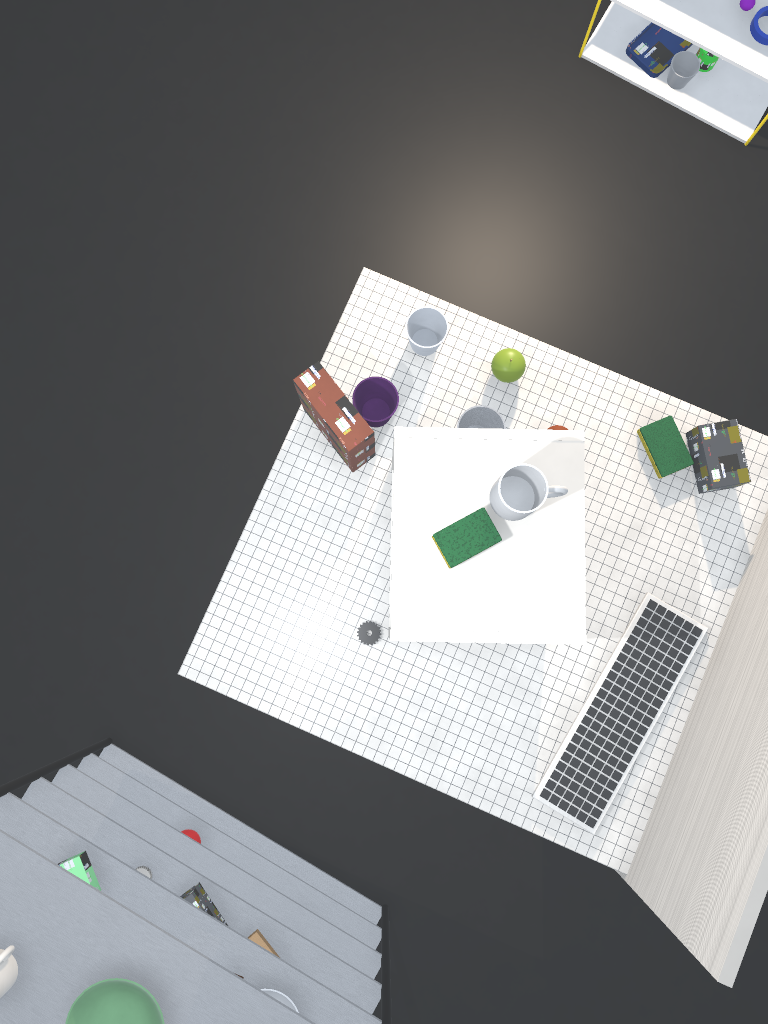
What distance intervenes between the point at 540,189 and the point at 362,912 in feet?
6.962

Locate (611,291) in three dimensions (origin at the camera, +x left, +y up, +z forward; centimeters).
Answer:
(-67.0, 64.9, 252.7)

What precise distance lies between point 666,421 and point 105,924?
1.374m

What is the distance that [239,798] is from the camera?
7.712ft

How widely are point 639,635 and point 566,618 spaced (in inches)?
14.15

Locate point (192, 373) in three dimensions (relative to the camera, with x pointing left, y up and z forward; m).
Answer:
(0.556, 0.402, 2.493)

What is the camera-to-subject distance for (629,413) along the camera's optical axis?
1660 millimetres

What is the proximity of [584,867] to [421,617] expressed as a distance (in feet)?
4.586

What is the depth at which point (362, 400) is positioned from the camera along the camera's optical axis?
1.631 metres

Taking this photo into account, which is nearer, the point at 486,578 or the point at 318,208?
the point at 486,578

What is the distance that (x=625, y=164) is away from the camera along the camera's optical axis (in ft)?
8.447

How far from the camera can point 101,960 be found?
4.960 ft

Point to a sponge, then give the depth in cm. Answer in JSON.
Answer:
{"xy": [665, 447], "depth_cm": 162.6}

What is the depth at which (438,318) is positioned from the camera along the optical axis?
1.614 m

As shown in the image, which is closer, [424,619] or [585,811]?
[424,619]

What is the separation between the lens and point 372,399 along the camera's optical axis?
1657mm

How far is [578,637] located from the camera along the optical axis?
1295 millimetres

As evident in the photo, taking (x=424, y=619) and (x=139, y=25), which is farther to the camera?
(x=139, y=25)
